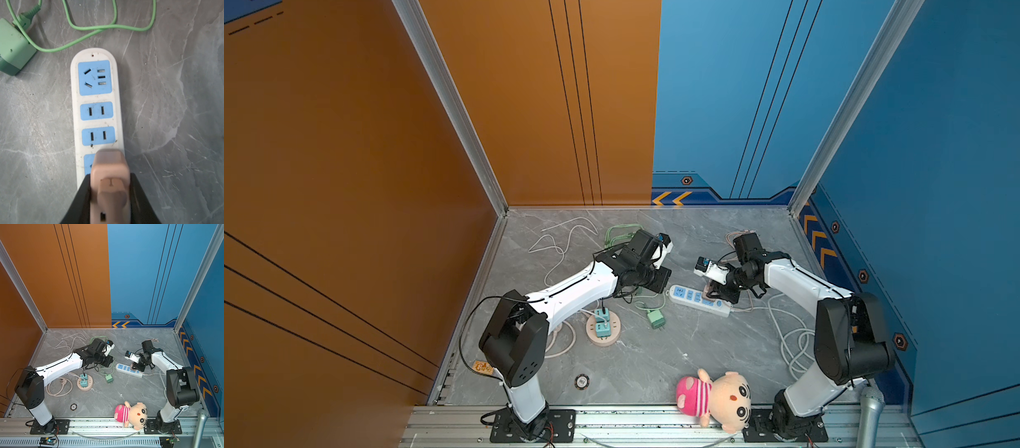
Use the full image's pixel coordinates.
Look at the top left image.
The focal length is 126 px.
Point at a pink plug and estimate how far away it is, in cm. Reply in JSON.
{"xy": [110, 165], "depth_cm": 8.1}
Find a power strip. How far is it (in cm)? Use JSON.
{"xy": [96, 116], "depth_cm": 13.0}
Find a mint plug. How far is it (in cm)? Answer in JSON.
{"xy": [4, 46], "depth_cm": 13.7}
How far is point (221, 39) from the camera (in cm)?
16.9
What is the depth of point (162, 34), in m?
0.168
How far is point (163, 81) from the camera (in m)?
0.164
